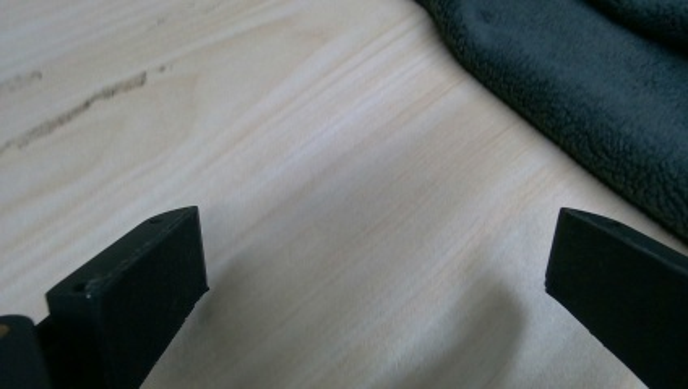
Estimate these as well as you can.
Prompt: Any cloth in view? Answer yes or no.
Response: yes

